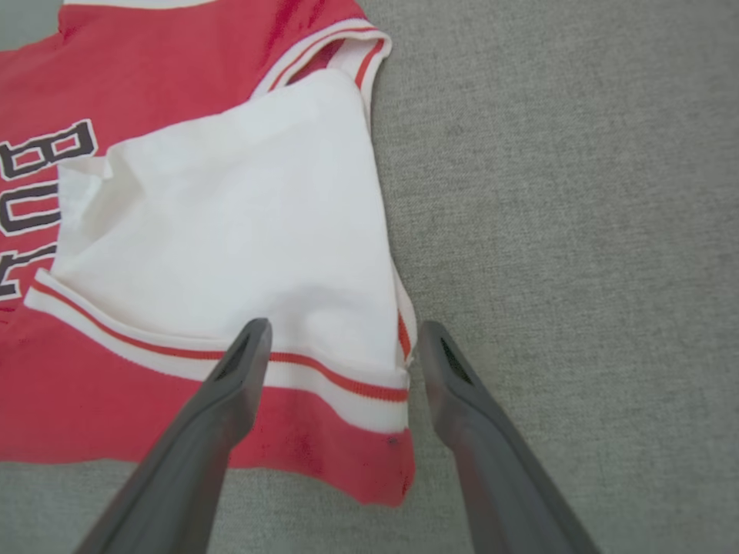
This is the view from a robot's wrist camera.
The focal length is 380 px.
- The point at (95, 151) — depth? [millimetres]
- about 180mm
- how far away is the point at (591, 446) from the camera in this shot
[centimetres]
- about 11.6cm
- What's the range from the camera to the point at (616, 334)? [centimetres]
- about 12.2cm
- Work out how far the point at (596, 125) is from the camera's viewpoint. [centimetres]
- about 14.6cm
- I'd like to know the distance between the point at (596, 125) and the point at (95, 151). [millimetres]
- about 218mm
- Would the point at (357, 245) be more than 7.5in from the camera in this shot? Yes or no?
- no
